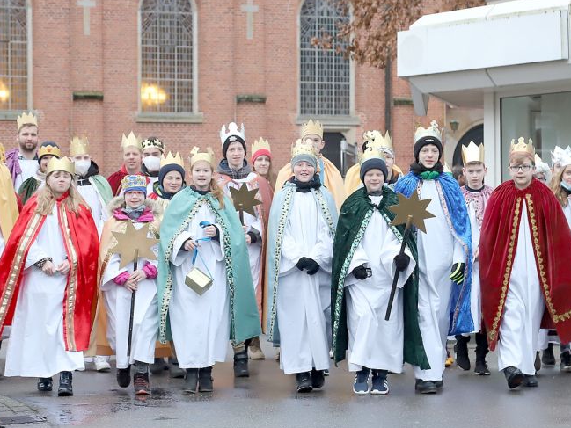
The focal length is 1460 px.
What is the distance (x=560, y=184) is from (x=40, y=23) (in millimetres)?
28156

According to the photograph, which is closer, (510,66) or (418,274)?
(418,274)

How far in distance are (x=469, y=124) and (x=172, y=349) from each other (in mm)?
29159

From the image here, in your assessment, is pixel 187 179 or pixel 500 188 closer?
pixel 500 188

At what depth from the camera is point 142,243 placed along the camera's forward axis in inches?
448

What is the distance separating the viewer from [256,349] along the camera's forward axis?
14345 mm

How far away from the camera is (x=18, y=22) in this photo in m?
39.2

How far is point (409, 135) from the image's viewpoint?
40.7 metres

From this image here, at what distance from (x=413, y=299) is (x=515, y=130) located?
6.99 metres

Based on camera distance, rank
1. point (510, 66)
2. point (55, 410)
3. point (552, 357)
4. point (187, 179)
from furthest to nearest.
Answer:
point (187, 179) → point (510, 66) → point (552, 357) → point (55, 410)

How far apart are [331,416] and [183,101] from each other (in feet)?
101

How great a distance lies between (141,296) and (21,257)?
97cm

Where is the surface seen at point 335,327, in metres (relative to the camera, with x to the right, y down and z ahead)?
(0.39, 0.88, 11.31)

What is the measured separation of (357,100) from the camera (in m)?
41.0

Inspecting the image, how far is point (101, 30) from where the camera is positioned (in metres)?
39.4

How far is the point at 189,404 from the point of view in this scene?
10581mm

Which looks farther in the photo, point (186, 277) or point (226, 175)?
point (226, 175)

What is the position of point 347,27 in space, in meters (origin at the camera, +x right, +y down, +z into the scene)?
(1.16, -3.51, 27.57)

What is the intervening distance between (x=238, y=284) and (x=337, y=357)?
99 cm

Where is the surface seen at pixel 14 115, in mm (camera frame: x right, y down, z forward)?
(-7168, -2607, 38966)

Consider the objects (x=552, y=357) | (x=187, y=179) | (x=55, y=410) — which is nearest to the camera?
(x=55, y=410)

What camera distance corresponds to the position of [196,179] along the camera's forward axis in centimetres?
1163

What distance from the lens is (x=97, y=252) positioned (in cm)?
1162
